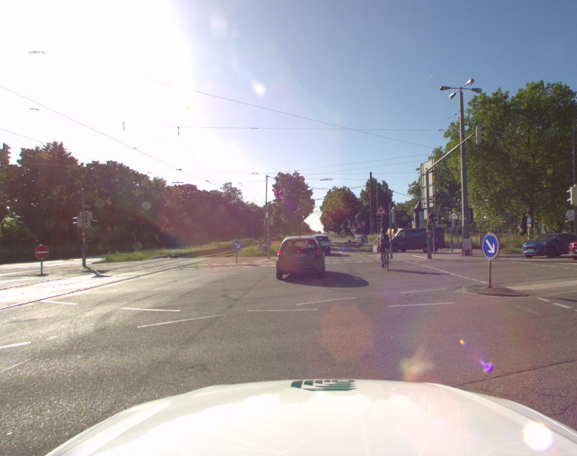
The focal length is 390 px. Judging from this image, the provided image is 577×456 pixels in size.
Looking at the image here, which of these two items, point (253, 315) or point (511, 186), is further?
point (511, 186)

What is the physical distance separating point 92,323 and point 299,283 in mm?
6017

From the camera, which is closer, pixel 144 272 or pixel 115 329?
pixel 115 329

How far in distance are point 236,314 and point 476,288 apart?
583 cm

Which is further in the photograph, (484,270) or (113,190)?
(113,190)

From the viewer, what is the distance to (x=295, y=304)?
8.26m

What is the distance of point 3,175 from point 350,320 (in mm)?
55791

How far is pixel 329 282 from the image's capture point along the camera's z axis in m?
12.0

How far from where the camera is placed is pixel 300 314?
284 inches

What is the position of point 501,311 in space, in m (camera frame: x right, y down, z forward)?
(3.87, 1.49, 6.79)

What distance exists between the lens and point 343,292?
9483 mm

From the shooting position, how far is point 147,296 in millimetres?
10003

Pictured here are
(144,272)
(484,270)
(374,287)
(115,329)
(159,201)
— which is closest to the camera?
(115,329)

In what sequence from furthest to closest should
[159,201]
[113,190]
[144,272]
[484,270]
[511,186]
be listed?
[159,201] → [113,190] → [511,186] → [144,272] → [484,270]

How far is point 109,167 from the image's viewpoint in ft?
178

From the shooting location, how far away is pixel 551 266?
49.0ft

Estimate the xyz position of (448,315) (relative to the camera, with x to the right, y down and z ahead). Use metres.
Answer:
(2.82, 1.52, 6.66)

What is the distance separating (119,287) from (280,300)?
5880mm

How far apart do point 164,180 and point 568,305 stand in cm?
7264

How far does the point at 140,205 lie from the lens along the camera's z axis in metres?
55.4

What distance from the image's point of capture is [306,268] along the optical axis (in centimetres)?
1268

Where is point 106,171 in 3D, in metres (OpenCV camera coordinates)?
(-24.35, -7.44, 55.00)

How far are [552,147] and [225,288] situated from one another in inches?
1510
